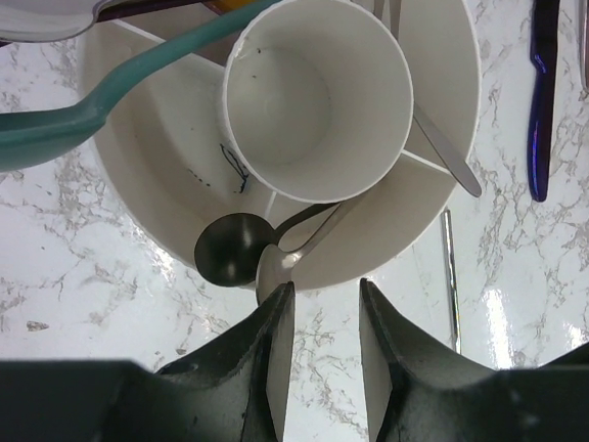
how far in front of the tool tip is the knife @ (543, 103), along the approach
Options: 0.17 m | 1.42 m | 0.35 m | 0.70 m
0.17 m
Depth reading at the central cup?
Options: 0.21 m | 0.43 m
0.21 m
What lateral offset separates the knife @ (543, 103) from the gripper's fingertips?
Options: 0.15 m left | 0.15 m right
0.15 m right
